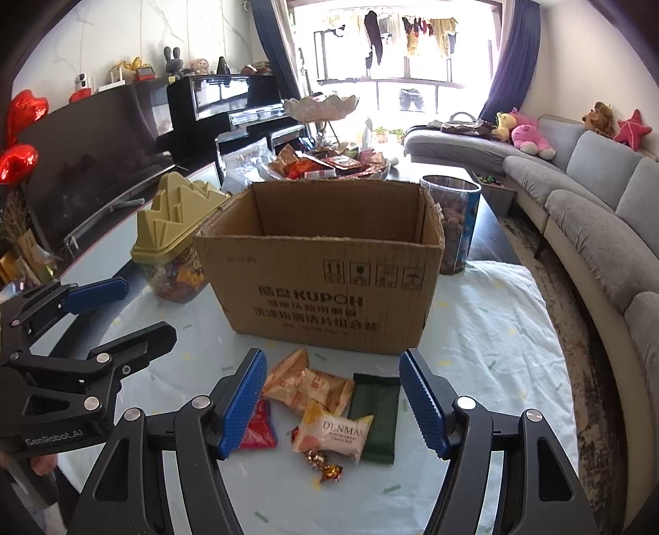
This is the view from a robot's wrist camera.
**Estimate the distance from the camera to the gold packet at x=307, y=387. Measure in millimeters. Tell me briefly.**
About 216 mm from the camera.

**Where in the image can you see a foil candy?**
x=325, y=463

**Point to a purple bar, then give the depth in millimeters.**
I can't answer that: there isn't a purple bar in the photo.

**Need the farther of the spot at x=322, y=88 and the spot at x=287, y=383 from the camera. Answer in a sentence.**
The spot at x=322, y=88, it's more distant.

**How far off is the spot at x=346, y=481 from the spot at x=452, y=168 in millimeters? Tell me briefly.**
About 1050 mm apart.

